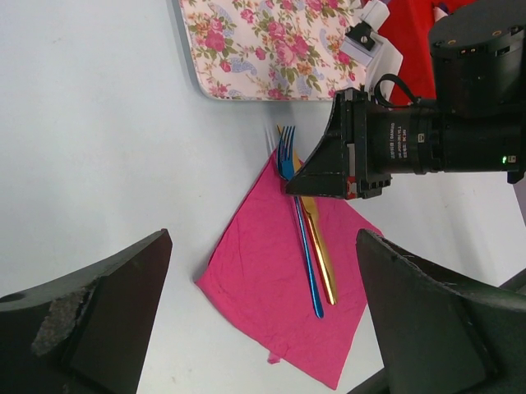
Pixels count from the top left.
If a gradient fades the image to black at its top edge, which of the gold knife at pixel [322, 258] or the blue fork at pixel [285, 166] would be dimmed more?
The blue fork.

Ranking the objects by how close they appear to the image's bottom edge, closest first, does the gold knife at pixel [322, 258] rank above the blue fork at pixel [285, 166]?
Yes.

